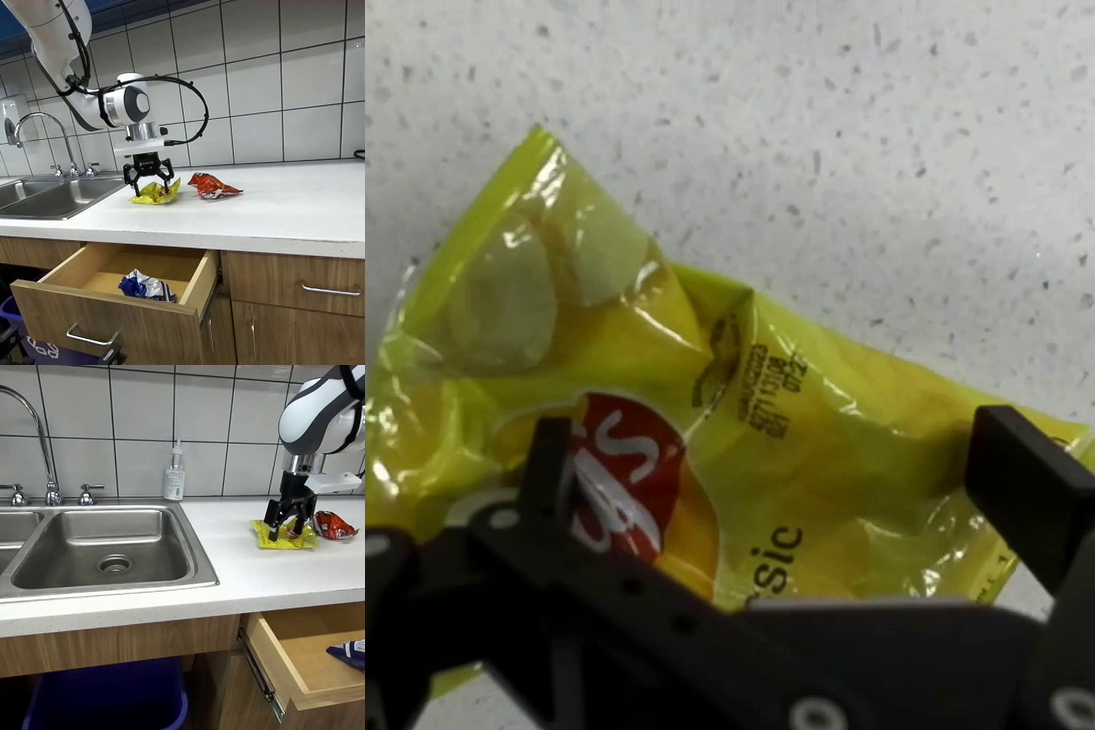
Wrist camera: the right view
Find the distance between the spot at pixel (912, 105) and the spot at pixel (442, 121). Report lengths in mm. Estimated: 102 millimeters.
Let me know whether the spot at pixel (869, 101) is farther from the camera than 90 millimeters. Yes
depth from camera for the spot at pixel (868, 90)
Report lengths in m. 0.164 meters from the camera.
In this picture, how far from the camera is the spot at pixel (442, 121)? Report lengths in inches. I'd estimate 6.0 inches.
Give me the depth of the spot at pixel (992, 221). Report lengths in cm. It's roughly 17.8 centimeters from the lens.
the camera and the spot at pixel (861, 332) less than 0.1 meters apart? No
